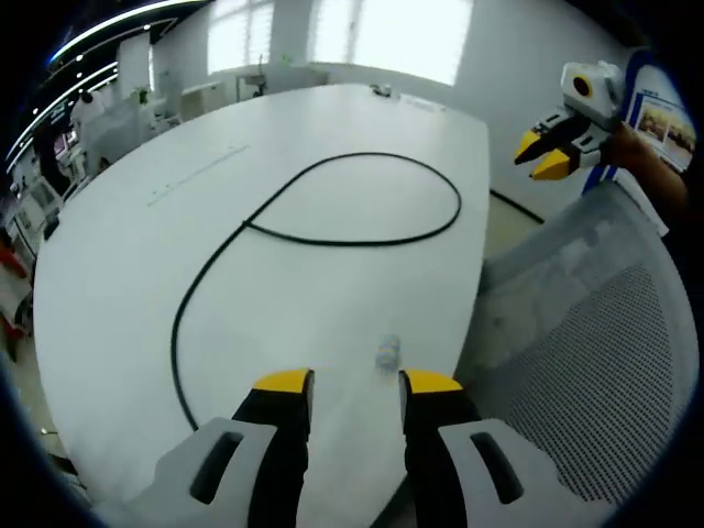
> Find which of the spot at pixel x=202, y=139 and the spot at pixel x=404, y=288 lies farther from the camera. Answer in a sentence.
I'd go with the spot at pixel x=202, y=139.
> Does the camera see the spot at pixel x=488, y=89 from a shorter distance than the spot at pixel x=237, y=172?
no
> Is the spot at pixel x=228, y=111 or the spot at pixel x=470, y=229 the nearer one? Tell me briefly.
Going with the spot at pixel x=470, y=229.
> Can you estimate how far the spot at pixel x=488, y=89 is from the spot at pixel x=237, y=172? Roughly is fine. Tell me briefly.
Straight line: 229cm.
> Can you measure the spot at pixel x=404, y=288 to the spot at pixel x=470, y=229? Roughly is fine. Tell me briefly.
Around 19cm, point to point.
